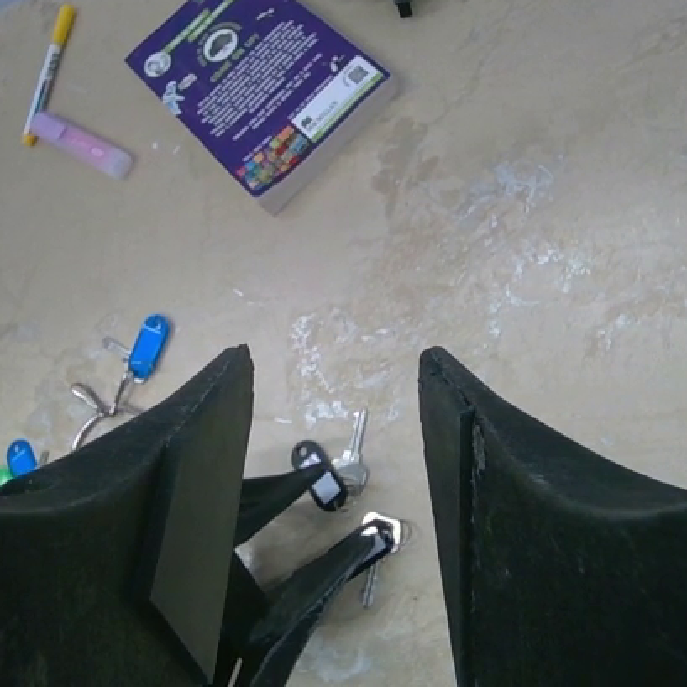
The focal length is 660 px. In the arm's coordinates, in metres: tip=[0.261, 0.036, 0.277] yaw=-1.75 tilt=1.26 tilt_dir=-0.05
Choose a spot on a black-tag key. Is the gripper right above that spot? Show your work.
Black-tag key: pixel (323, 479)
Spot straight below the gripper: (497, 461)
Offset right in the picture ≈ -0.106 m
Offset up in the picture ≈ -0.008 m
Picture right, in the arm's axes = (cos(yaw), sin(yaw)) = (cos(-1.75), sin(-1.75)) = (-0.178, -0.984)
Picture up, in the arm's axes = (-sin(yaw), cos(yaw)) = (0.984, -0.178)
Move = offset right · picture right + offset up · picture up = -0.106 · (-0.178, -0.984) + (-0.008) · (0.984, -0.178) = (0.011, 0.106) m
New position = tip + move = (0.261, 0.036) + (0.011, 0.106) = (0.272, 0.142) m
Distance to move = √(0.011² + 0.106²) = 0.107 m
Lined up (within 0.02 m)? 0.107 ≥ 0.02, so no
